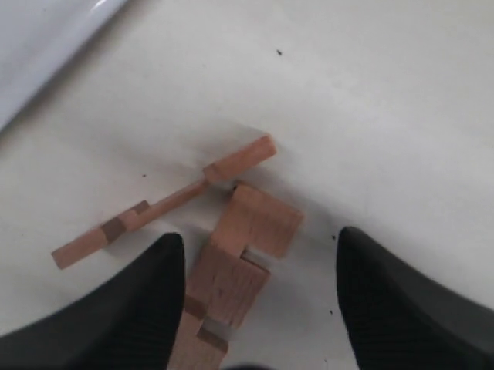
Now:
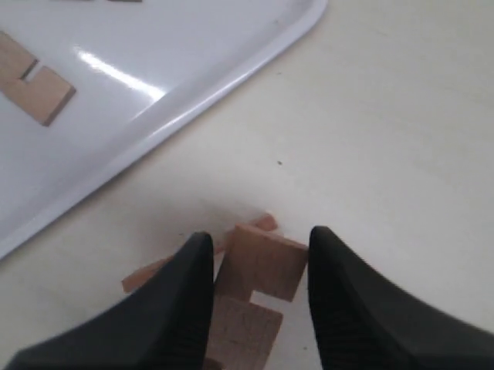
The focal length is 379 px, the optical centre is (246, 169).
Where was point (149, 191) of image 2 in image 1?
[89, 118]
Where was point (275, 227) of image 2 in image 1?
[275, 152]
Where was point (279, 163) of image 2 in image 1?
[279, 52]
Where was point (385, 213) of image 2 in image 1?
[452, 113]
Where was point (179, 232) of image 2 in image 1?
[142, 173]
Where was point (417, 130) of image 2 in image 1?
out of view
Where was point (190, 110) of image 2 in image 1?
out of view
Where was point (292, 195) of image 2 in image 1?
[303, 102]
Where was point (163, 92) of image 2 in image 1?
out of view
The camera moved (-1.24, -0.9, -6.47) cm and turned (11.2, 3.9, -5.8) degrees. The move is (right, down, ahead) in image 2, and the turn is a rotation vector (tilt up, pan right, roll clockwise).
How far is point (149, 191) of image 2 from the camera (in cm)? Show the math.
In image 1: (89, 118)
Lens distortion: small
With the camera's turn undone = (89, 118) rotated by (-11.2, -3.9, 5.8) degrees = (62, 175)
Parallax in x = 62 - 149 = -87 px
Pixels from centre = 62 - 246 = -184 px
Depth = (focal length * move right - pixels from centre * move ahead) / parallax = (379 * (-1.24) - (-184) * (-6.47)) / (-87) = (-469.96 - 1190.48) / (-87) = -1660.44 / (-87) = 19.1 cm
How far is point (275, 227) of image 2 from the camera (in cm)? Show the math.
In image 1: (275, 152)
Lens distortion: small
With the camera's turn undone = (275, 152) rotated by (-11.2, -3.9, 5.8) degrees = (247, 228)
Parallax in x = 247 - 275 = -28 px
Pixels from centre = 247 - 246 = 1 px
Depth = (focal length * move right - pixels from centre * move ahead) / parallax = (379 * (-1.24) - 1 * (-6.47)) / (-28) = (-469.96 - (-6.47)) / (-28) = -463.49 / (-28) = 16.6 cm
